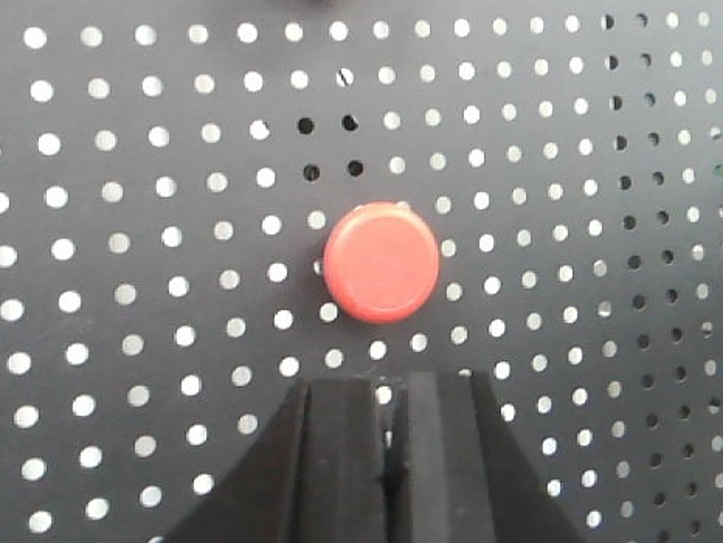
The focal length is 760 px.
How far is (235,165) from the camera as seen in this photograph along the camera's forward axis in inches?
9.73

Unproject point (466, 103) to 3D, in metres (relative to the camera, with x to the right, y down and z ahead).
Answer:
(0.038, -0.061, 0.272)

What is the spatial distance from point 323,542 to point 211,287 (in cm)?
17.3

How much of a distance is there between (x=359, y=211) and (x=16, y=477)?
0.128 meters

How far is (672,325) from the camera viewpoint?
31.0cm

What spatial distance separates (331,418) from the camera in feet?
0.336

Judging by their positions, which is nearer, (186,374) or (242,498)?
(242,498)

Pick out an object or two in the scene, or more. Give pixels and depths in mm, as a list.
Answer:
- red button (380, 261): 245 mm

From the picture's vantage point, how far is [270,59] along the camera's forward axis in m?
0.249

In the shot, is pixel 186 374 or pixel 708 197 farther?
pixel 708 197

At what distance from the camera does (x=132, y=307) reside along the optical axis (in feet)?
0.790

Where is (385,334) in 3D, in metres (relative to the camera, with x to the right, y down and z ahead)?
(0.009, 0.022, 0.268)

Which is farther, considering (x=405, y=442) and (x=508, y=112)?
(x=508, y=112)

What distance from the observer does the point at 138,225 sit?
23.9cm

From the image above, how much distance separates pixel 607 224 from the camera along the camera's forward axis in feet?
0.969

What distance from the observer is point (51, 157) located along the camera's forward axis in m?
0.231

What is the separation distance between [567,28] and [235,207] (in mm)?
143

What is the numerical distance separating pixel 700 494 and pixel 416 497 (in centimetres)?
27.9
